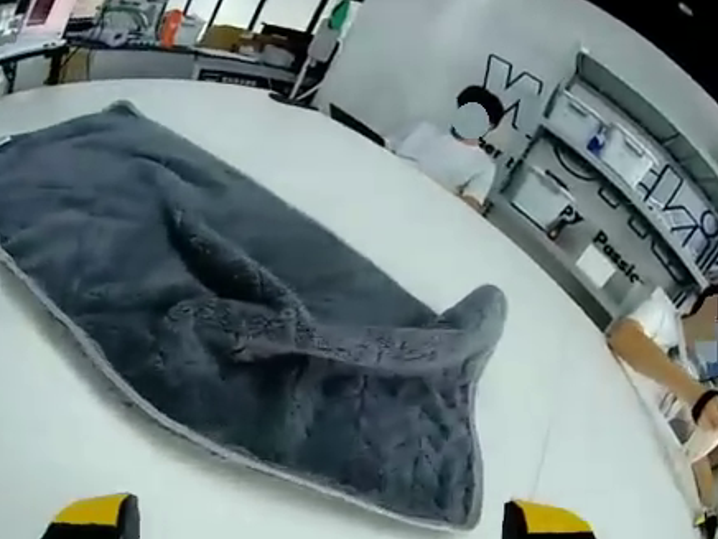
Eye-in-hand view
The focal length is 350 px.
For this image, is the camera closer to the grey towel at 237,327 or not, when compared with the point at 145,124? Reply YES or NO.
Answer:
YES
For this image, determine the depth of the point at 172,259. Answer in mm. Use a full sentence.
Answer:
The point at 172,259 lies at roughly 237mm from the camera.
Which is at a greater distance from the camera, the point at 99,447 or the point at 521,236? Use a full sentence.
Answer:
Of the point at 99,447 and the point at 521,236, the camera is farther from the point at 521,236.
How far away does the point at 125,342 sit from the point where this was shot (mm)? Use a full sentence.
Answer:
The point at 125,342 appears at a camera distance of 167mm.
